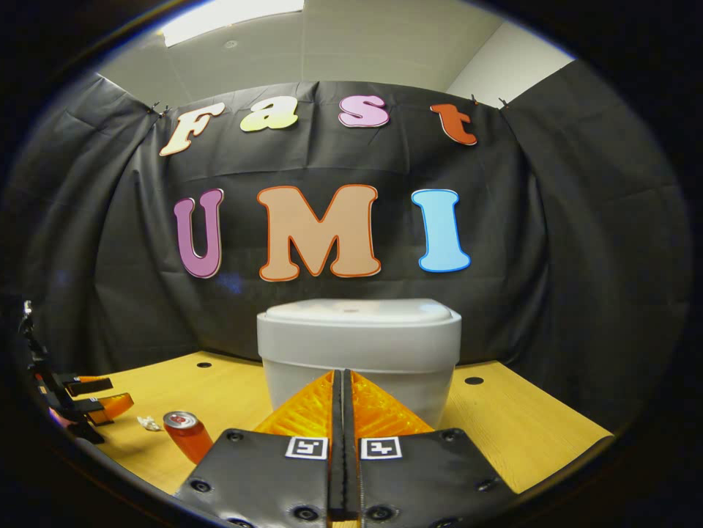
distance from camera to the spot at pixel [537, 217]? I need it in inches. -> 25.6
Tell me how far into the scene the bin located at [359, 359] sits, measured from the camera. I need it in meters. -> 0.175
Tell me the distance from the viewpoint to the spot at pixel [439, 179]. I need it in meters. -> 0.703
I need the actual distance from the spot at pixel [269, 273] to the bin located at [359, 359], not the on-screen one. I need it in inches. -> 21.4
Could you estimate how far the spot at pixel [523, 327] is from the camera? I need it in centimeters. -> 62.8
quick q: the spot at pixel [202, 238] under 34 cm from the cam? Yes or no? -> no
